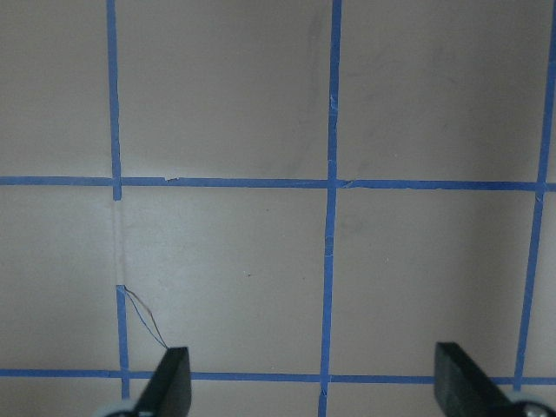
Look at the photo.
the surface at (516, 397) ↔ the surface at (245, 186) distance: 42 cm
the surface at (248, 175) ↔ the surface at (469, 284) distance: 29 cm
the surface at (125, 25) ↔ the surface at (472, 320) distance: 52 cm
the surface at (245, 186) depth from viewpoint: 46 cm
